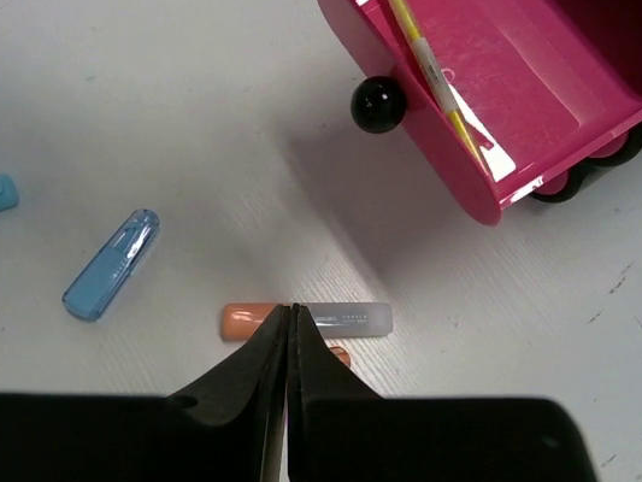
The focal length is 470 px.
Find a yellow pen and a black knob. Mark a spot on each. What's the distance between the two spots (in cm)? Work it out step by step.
Yellow pen: pixel (408, 23), depth ≈ 27.6 cm
Black knob: pixel (378, 101), depth ≈ 25.0 cm
Difference in the image plane ≈ 6.0 cm
Depth difference = 27.6 − 25.0 = 2.6 cm
Total distance = √(difference in the image plane² + depth difference²) = √(6.0² + 2.6²) = 6.5 cm
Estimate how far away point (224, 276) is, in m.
0.337
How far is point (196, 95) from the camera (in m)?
0.377
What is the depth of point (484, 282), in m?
0.362
